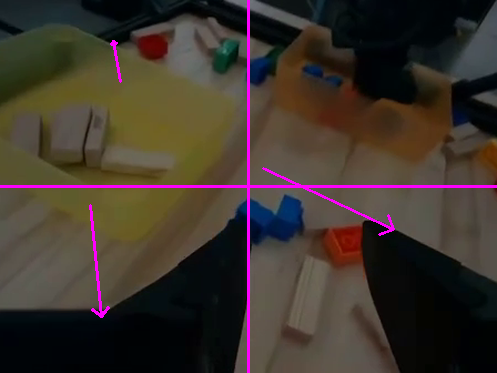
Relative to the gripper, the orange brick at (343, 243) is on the right.
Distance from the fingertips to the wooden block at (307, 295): 21.8 centimeters.
